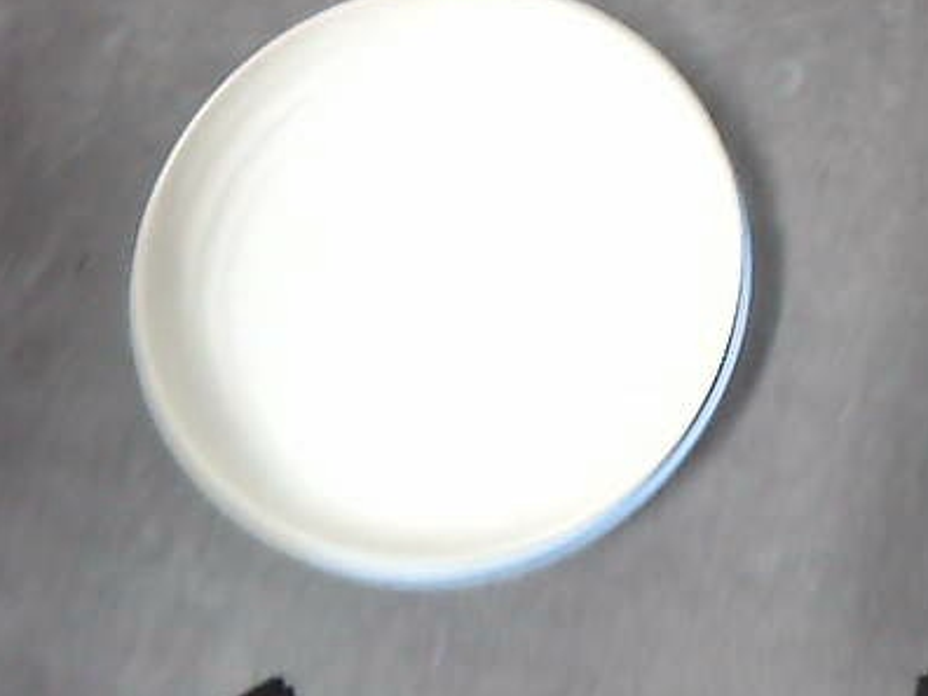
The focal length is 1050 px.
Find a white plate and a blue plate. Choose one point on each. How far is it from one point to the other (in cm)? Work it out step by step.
White plate: at (441, 280), depth ≈ 37.9 cm
Blue plate: at (732, 345), depth ≈ 33.5 cm
Difference across the image ≈ 10.3 cm
Depth difference = 37.9 - 33.5 = 4.4 cm
Straight-line distance = √(difference across the image² + depth difference²) = √(10.3² + 4.4²) = 11.2 cm
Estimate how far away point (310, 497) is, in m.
0.357
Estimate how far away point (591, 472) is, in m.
0.347
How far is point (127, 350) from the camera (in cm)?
39.2
